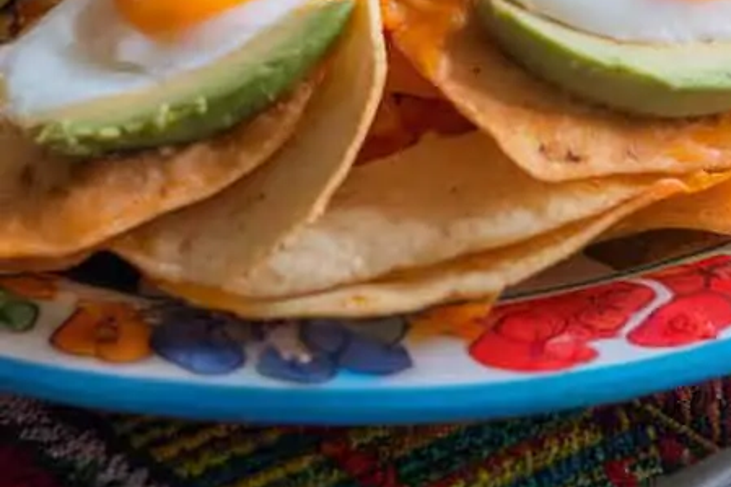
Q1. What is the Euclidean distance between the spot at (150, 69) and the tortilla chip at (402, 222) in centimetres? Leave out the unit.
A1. 4.8

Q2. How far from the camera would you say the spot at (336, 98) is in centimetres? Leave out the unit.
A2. 59.5

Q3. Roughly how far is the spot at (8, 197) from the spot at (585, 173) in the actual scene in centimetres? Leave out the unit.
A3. 9.2

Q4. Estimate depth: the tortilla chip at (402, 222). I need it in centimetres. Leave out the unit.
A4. 58.6

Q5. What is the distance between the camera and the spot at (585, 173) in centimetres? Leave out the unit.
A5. 58.3

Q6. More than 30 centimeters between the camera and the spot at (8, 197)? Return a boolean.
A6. True

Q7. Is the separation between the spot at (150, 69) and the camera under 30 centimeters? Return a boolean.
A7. False

